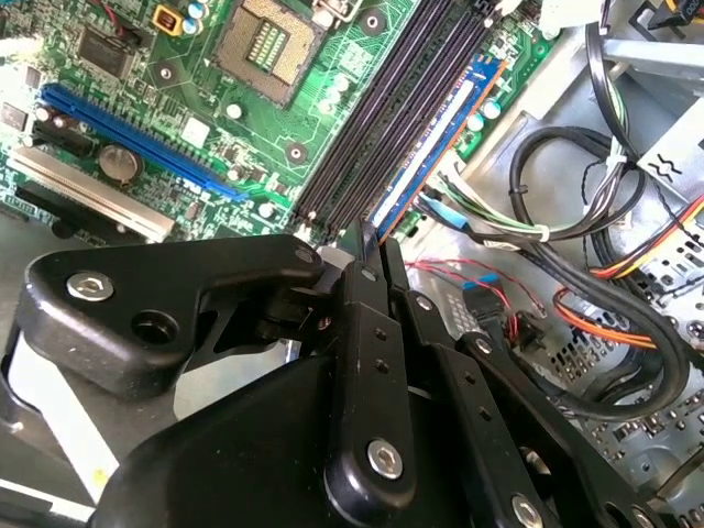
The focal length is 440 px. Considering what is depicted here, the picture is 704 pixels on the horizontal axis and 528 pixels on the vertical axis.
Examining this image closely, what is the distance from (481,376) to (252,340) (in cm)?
5.4

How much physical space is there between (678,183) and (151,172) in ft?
0.888

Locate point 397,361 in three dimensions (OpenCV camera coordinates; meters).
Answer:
(0.009, 0.019, 0.086)

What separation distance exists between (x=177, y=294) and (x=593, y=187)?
9.88 inches

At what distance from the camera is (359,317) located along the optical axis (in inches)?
3.69

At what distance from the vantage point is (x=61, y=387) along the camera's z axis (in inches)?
2.57

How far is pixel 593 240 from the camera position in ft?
0.801

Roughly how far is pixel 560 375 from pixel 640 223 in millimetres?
126

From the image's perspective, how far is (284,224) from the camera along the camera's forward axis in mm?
262

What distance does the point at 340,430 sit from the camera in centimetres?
6.5

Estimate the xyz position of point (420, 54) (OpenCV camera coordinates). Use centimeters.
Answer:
(3.4, -10.2, 21.2)

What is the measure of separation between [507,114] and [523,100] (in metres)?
0.010

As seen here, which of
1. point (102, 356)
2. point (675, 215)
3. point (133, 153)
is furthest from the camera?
point (133, 153)

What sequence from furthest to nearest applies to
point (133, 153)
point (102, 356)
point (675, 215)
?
point (133, 153), point (675, 215), point (102, 356)

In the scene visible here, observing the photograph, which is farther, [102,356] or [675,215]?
[675,215]

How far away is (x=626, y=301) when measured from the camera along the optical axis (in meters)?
0.213

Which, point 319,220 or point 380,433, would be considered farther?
point 319,220

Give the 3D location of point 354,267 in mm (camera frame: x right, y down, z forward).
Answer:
(1, 1, 119)

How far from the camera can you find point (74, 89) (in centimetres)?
22.4

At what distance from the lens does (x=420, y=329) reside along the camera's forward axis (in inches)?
4.33

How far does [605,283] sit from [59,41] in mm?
300

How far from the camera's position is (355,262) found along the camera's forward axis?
0.401 ft

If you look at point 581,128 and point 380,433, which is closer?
point 380,433
